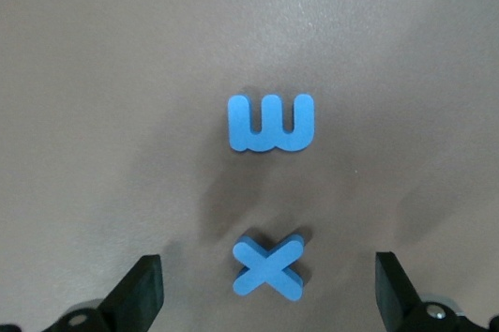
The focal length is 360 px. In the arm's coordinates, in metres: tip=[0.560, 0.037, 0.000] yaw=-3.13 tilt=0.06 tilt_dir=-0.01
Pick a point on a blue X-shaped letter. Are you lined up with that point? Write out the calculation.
Blue X-shaped letter: at (268, 264)
Going straight down, the gripper lands at: (269, 259)
Gap right in the picture: about -0.001 m
Gap up in the picture: about -0.001 m
Picture right, in the arm's axes = (cos(yaw), sin(yaw)) = (cos(-3.13), sin(-3.13)) = (-1.000, -0.012)
Picture up, in the arm's axes = (-sin(yaw), cos(yaw)) = (0.012, -1.000)
Move = gap right * picture right + gap up * picture up = -0.001 * (-1.000, -0.012) + (-0.001) * (0.012, -1.000) = (0.001, 0.001) m
New position = tip + move = (0.560, 0.037) + (0.001, 0.001) = (0.561, 0.038) m
Distance to move = sqrt(0.001^2 + 0.001^2) = 0.001 m
Lined up (within 0.02 m)? 0.001 < 0.02, so yes
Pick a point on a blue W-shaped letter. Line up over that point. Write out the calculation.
Blue W-shaped letter: at (270, 123)
Going straight down, the gripper lands at: (269, 259)
Gap right in the picture: about 0.002 m
Gap up in the picture: about 0.062 m
Picture right, in the arm's axes = (cos(yaw), sin(yaw)) = (cos(-3.13), sin(-3.13)) = (-1.000, -0.012)
Picture up, in the arm's axes = (-sin(yaw), cos(yaw)) = (0.012, -1.000)
Move = gap right * picture right + gap up * picture up = 0.002 * (-1.000, -0.012) + 0.062 * (0.012, -1.000) = (-0.001, -0.062) m
New position = tip + move = (0.560, 0.037) + (-0.001, -0.062) = (0.559, -0.025) m
Distance to move = sqrt((-0.001)^2 + (-0.062)^2) = 0.062 m
Lined up before the move (within 0.02 m)? 0.062 >= 0.02, so no
